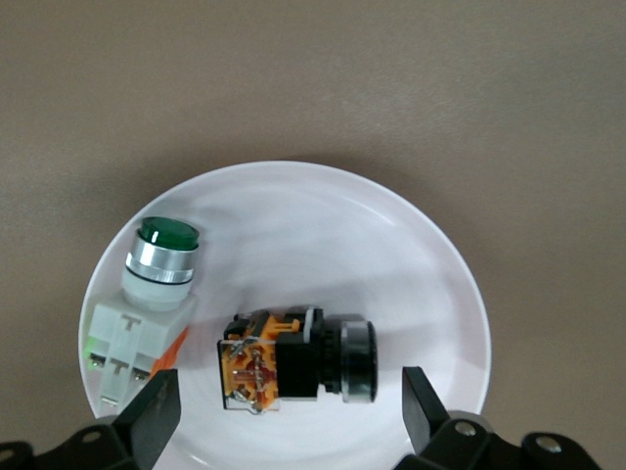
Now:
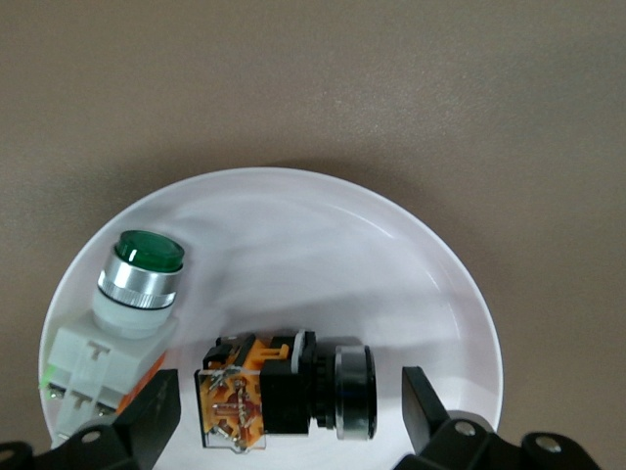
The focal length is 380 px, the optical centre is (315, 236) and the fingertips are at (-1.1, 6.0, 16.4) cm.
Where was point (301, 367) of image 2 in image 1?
[312, 337]
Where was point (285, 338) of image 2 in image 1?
[296, 314]
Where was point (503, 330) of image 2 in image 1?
[492, 310]
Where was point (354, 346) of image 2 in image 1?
[358, 321]
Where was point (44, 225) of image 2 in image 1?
[80, 212]
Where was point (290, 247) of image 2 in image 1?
[300, 233]
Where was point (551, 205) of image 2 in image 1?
[535, 196]
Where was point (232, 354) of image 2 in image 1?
[249, 328]
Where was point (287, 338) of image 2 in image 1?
[297, 314]
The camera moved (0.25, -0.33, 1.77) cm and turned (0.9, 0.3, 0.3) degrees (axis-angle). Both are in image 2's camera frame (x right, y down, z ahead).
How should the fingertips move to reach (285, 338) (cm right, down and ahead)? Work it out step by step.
Match in image 1: (296, 314)
Lens distortion: small
Corrected for the turn = (296, 314) rotated by (-0.9, -0.3, -0.3) degrees = (294, 320)
Parallax in y = 320 − 338 = -18 px
Pixels from centre = 320 − 236 = 84 px
Depth = (focal length × move down − pixels from centre × move ahead) ÷ parallax = (380 × (-0.33) − 84 × 1.77) ÷ (-18) = (-125.4 − 148.68) ÷ (-18) = -274.08 ÷ (-18) = 15.2 cm
Right of the camera = (x − centre x) × depth ÷ focal length = (285 − 315) × 15.2 ÷ 380 = -1.2 cm
Down from the camera = (y − centre y) × depth ÷ focal length = (338 − 236) × 15.2 ÷ 380 = 4.1 cm
Offset = (right, down, depth) − fingertips = (-1.2, 4.1, 15.2) − (-1.1, 6.0, 16.4) = (-0.1, -1.9, -1.2) cm
Between the fingers? no
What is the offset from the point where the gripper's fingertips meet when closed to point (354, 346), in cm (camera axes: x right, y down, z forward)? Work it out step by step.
Match in image 1: (358, 321)
Lens distortion: small
Corrected for the turn = (358, 321) rotated by (-0.9, -0.3, -0.3) degrees = (357, 327)
Parallax in y = 327 − 346 = -19 px
Pixels from centre = 327 − 236 = 91 px
Depth = (focal length × move down − pixels from centre × move ahead) ÷ parallax = (380 × (-0.33) − 91 × 1.77) ÷ (-19) = (-125.4 − 161.07) ÷ (-19) = -286.47 ÷ (-19) = 15.1 cm
Right of the camera = (x − centre x) × depth ÷ focal length = (354 − 315) × 15.1 ÷ 380 = 1.5 cm
Down from the camera = (y − centre y) × depth ÷ focal length = (346 − 236) × 15.1 ÷ 380 = 4.4 cm
Offset = (right, down, depth) − fingertips = (1.5, 4.4, 15.1) − (-1.1, 6.0, 16.4) = (2.6, -1.6, -1.3) cm
Between the fingers? maybe
